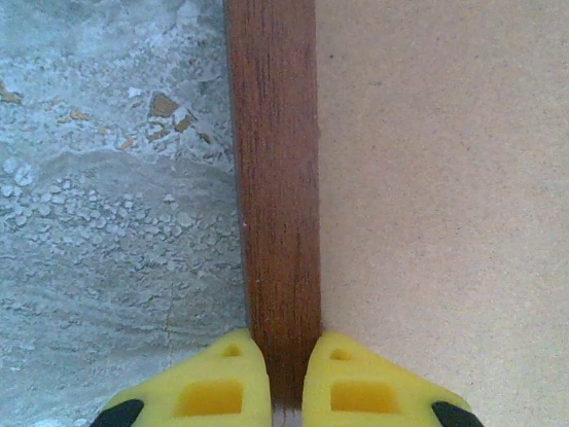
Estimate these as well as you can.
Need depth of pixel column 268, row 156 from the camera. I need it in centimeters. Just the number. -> 7.7
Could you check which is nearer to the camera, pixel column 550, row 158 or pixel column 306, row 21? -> pixel column 306, row 21
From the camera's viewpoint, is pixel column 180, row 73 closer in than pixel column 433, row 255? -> yes
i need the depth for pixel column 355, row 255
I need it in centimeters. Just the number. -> 10.0
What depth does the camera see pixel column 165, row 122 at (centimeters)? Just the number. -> 8.4
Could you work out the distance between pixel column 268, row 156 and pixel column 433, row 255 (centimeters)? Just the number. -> 5.4
